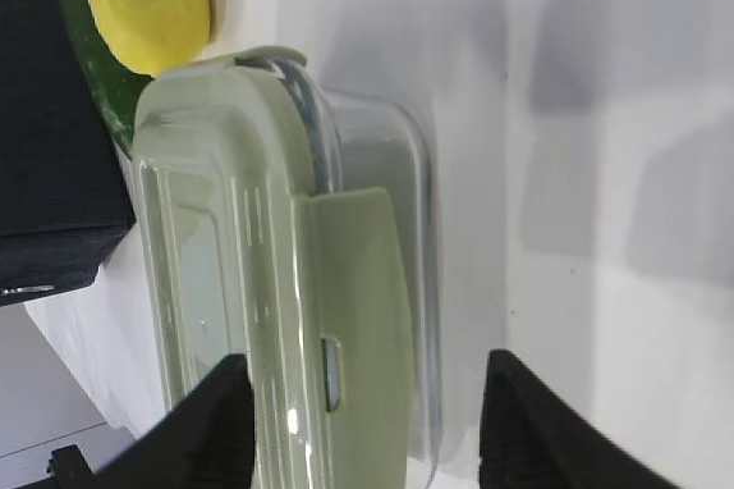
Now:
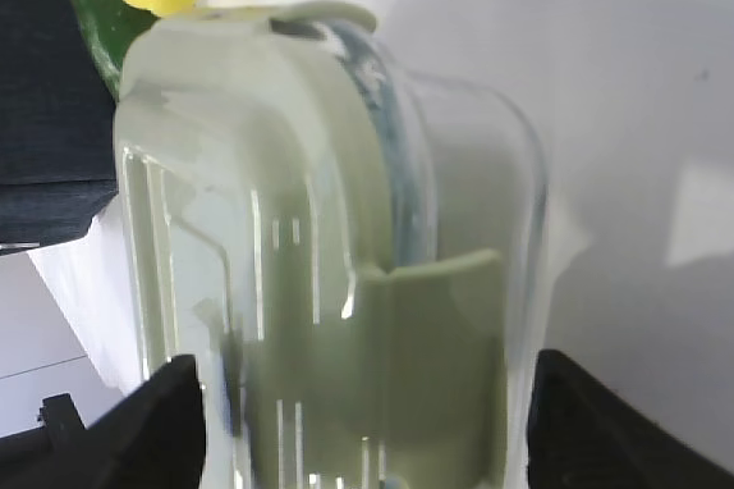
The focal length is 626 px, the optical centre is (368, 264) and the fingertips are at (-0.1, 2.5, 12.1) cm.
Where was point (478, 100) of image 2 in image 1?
[376, 105]
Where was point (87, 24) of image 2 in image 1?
[98, 91]
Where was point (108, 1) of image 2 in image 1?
[115, 72]
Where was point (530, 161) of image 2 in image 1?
[416, 145]
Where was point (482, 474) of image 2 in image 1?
[395, 338]
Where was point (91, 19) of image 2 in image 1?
[101, 87]
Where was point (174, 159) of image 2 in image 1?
[177, 158]
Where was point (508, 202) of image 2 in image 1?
[402, 174]
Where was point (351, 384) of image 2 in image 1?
[295, 270]
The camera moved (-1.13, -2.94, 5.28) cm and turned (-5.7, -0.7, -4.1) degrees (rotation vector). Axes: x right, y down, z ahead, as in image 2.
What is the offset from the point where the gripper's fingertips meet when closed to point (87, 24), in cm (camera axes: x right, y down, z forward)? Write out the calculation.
Same point in image 1: (98, 91)
Lens distortion: small
With the camera's turn undone = (98, 91) rotated by (5.7, 0.7, 4.1) degrees = (113, 4)
Disparity in x = 113 - 87 = 26 px
Pixels from centre = 113 - 368 = -255 px
Depth = (focal length * move right - pixels from centre * move ahead) / disparity = (626 * (-1.13) - (-255) * 5.28) / 26 = (-707.38 - (-1346.4)) / 26 = 639.02 / 26 = 24.6 cm
Right of the camera: about -11.0 cm
Down from the camera: about -9.3 cm
Offset = (right, down, depth) - fingertips = (-11.0, -9.3, 24.6) - (-0.1, 2.5, 12.1) = (-10.9, -11.8, 12.5) cm
Would the fingertips close on that exact spot? no
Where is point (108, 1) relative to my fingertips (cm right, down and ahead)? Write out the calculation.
Same point in image 1: (115, 72)
Lens distortion: small
With the camera's turn undone = (115, 72) rotated by (5.7, 0.7, 4.1) degrees = (132, -16)
Disparity in x = 132 - 108 = 24 px
Pixels from centre = 132 - 368 = -236 px
Depth = (focal length * move right - pixels from centre * move ahead) / disparity = (626 * (-1.13) - (-236) * 5.28) / 24 = (-707.38 - (-1246.08)) / 24 = 538.7 / 24 = 22.4 cm
Right of the camera = (x - centre x) * depth / focal length = (108 - 368) * 22.4 / 626 = -9.3 cm
Down from the camera = (y - centre y) * depth / focal length = (1 - 264) * 22.4 / 626 = -9.4 cm
Offset = (right, down, depth) - fingertips = (-9.3, -9.4, 22.4) - (-0.1, 2.5, 12.1) = (-9.2, -11.9, 10.3) cm
Would the fingertips close on that exact spot? no
